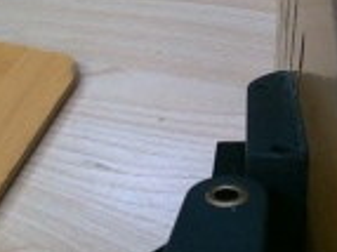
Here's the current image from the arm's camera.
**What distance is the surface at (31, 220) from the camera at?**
22.8 cm

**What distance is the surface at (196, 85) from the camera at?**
25.0 cm

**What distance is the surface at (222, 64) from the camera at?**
25.4 cm

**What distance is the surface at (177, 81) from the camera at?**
25.5 cm

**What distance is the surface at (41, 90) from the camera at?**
26.0 cm

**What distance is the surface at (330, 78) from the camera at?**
7.3 cm

